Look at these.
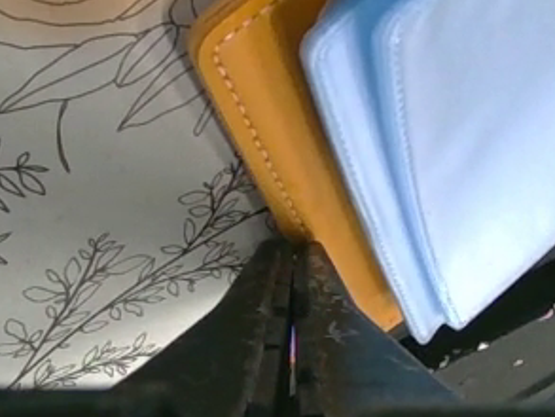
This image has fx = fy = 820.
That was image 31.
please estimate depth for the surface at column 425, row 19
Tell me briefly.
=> Roughly 11.1 cm.
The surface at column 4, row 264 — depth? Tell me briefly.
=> 12.1 cm from the camera.
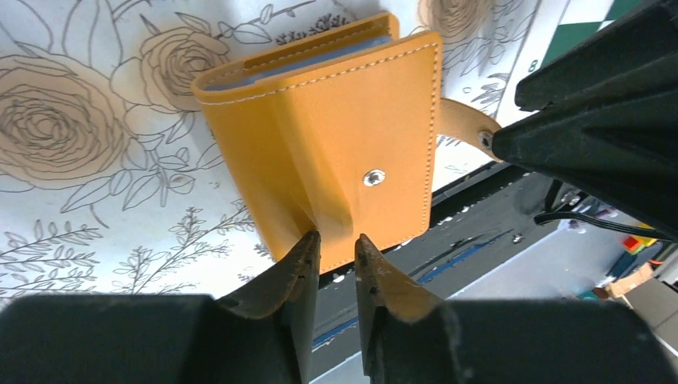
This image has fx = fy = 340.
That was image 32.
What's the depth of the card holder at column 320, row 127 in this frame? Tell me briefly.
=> About 10.8 cm from the camera.
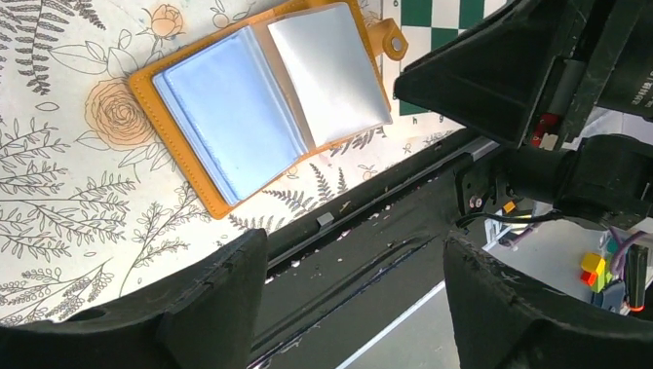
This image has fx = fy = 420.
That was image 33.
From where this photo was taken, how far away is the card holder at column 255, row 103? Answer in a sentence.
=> It's about 27.4 cm away.
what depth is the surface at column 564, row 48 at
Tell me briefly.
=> Estimated at 17.5 cm.
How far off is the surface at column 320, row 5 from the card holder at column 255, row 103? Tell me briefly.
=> Best guess: 7.6 cm.
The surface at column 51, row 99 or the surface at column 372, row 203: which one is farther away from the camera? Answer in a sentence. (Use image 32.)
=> The surface at column 372, row 203 sits farther back.
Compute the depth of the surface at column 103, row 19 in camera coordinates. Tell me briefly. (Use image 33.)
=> Around 23.0 cm.
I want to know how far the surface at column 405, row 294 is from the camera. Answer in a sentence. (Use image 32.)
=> It's about 8.0 cm away.
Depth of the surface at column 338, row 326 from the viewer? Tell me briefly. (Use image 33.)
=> Somewhere near 37.0 cm.
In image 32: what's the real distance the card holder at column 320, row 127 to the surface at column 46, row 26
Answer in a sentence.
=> I get 7.3 cm.
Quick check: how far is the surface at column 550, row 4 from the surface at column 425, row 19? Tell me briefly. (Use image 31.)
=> Just about 3.2 cm.
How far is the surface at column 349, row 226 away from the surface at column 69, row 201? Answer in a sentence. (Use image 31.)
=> It comes to 5.1 cm.
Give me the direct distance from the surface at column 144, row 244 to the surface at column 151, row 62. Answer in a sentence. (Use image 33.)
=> The distance is about 10.9 cm.
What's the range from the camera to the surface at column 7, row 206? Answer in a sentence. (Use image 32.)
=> I'd estimate 10.4 cm.
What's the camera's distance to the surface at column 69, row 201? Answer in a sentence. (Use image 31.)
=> The depth is 11.9 cm.
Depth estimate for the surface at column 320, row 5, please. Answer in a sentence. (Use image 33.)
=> It's 27.3 cm away.
